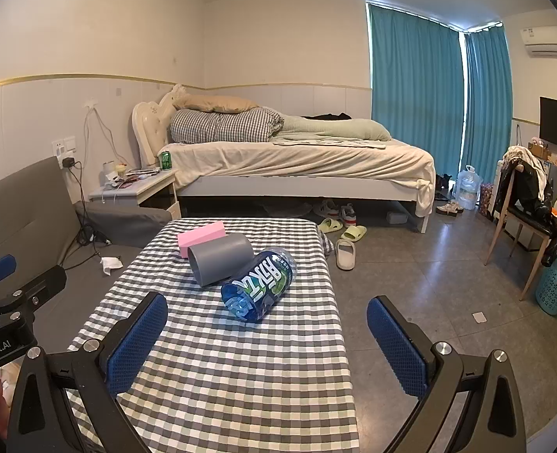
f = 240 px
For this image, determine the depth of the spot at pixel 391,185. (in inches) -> roughly 58.0 in
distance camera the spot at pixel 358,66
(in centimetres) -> roughly 241.2 cm
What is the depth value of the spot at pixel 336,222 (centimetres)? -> roughly 169.3 cm
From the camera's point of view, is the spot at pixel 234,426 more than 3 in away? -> yes
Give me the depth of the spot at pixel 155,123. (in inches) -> roughly 60.0 in
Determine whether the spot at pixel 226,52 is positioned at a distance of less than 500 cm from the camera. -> yes
